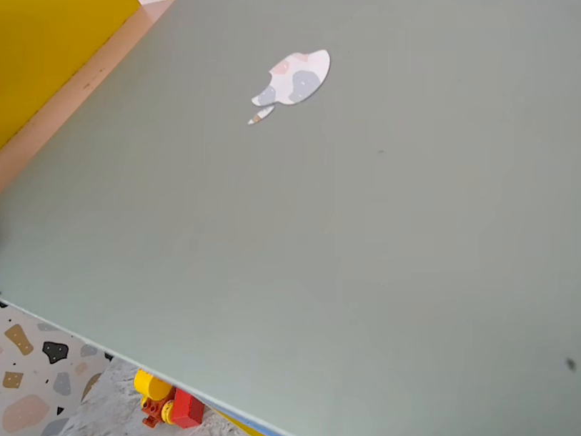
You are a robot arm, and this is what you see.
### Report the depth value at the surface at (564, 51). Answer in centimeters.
approximately 12.4 centimeters

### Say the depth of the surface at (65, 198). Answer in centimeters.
approximately 21.6 centimeters

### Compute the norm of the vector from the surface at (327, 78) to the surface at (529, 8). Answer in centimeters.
approximately 6.8 centimeters

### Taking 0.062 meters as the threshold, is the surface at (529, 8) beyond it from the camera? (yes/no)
yes

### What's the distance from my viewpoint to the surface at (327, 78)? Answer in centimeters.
approximately 17.3 centimeters

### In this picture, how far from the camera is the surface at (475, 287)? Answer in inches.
approximately 3.9 inches

